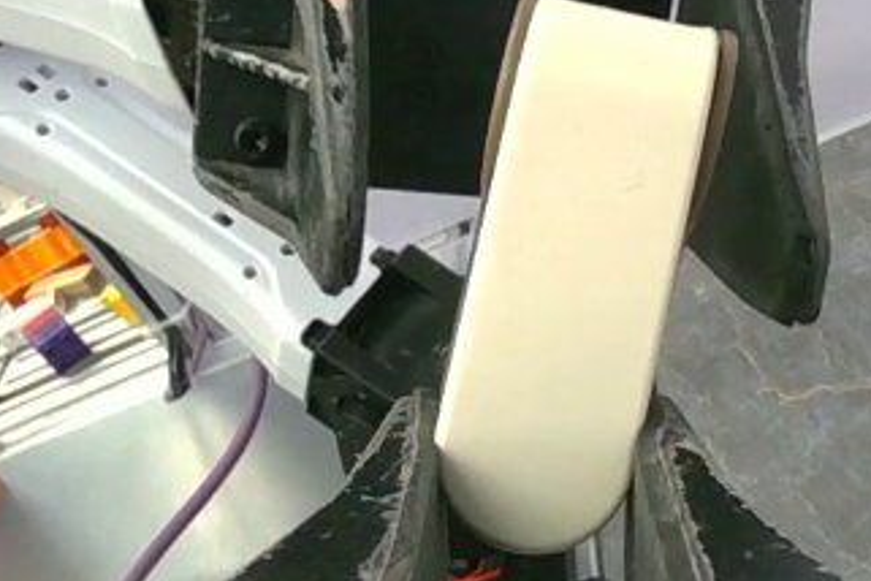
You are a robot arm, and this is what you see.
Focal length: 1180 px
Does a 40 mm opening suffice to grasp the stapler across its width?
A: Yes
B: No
A: Yes
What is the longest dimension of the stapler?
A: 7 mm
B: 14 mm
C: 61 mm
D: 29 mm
C: 61 mm
